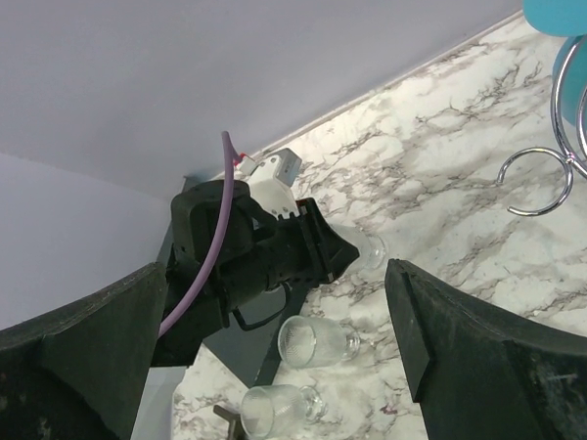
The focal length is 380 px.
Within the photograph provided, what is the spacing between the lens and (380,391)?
53.4cm

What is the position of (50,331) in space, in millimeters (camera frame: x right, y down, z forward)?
(-52, 24, 81)

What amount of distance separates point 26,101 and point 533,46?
0.796 meters

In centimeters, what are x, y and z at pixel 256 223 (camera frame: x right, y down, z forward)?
(-3.7, 0.3, 38.5)

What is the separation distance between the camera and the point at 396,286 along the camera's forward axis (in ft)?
0.450

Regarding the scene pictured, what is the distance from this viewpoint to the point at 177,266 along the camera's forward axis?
1.152ft

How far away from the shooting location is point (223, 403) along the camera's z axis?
0.730m

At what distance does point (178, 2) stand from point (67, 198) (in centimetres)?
54.8

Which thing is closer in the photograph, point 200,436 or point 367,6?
point 367,6

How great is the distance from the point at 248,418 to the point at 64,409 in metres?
0.488

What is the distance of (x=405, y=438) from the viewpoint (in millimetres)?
496

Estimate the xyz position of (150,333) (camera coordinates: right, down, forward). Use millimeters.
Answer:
(-49, 39, 130)

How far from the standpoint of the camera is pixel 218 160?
2.887 ft

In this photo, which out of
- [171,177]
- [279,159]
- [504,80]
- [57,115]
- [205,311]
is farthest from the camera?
[171,177]

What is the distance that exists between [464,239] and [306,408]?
34.6cm

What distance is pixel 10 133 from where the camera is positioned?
73.5cm

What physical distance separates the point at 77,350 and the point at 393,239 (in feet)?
1.734

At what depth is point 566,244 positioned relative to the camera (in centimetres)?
43.1

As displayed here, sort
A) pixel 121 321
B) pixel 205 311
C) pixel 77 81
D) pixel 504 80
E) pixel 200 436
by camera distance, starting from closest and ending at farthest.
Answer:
1. pixel 121 321
2. pixel 205 311
3. pixel 504 80
4. pixel 77 81
5. pixel 200 436

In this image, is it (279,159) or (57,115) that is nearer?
(279,159)

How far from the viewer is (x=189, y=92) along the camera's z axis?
665 millimetres

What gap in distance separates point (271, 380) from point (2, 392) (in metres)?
0.644
